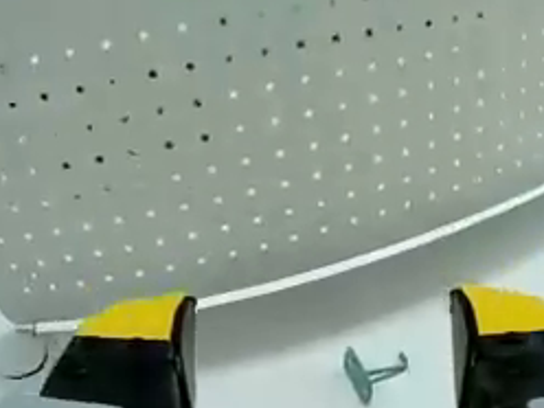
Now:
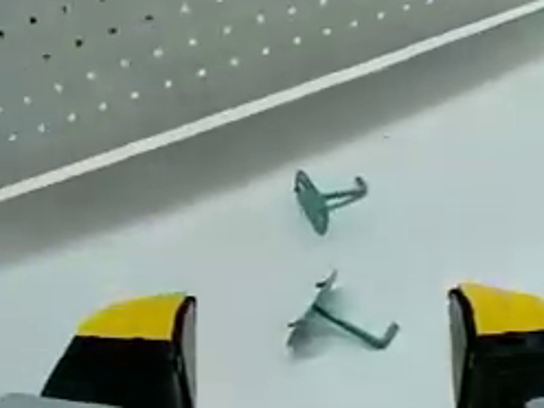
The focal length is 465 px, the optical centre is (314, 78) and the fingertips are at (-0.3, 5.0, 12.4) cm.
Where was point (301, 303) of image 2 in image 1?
out of view
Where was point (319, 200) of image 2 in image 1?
[364, 375]
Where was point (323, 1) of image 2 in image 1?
[378, 166]
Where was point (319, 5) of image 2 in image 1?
[373, 166]
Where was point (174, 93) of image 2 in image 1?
[230, 237]
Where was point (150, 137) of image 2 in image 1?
[204, 274]
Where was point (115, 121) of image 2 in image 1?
[171, 257]
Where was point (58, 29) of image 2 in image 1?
[121, 166]
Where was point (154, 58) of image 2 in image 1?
[213, 204]
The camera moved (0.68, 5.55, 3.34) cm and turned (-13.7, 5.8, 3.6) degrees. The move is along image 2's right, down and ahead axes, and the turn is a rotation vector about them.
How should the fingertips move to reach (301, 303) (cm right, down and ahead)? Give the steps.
In image 1: out of view, so can't triangulate
Depth ≈ 21.8 cm
Right of the camera ≈ -0.7 cm
Down from the camera ≈ 11.5 cm
From the fingertips = (right, down, depth) - fingertips = (-0.7, 11.5, 21.8) - (-0.3, 5.0, 12.4) = (-0.4, 6.5, 9.4) cm
Is that point where the fingertips would close? no
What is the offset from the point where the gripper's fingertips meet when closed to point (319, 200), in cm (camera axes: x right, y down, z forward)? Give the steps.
In image 1: (364, 375)
Lens distortion: too large to triangulate
Depth ≈ 25.3 cm
Right of the camera ≈ 0.3 cm
Down from the camera ≈ 6.8 cm
From the fingertips = (right, down, depth) - fingertips = (0.3, 6.8, 25.3) - (-0.3, 5.0, 12.4) = (0.6, 1.8, 12.9) cm
Is that point where the fingertips would close? no
